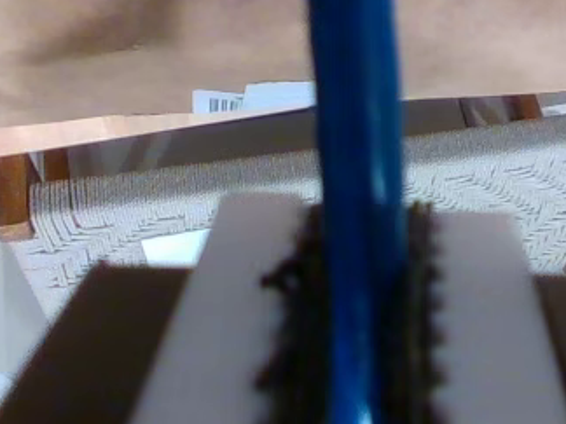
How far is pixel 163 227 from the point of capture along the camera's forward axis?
1372 mm

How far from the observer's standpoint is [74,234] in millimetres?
1352

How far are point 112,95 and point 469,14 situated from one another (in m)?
0.133

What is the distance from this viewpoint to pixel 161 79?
388 millimetres

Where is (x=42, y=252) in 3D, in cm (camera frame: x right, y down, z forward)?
(-29.7, 5.0, 136.7)

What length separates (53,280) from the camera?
1.429m

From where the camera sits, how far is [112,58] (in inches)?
14.85

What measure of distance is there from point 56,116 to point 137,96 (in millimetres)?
31

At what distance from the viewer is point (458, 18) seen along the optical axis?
39.3cm

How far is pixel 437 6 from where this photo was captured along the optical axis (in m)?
0.386

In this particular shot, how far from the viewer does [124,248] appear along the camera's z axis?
1400mm

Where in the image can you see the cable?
[348, 75]

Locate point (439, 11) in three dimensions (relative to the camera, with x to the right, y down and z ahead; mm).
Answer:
(57, -74, 388)
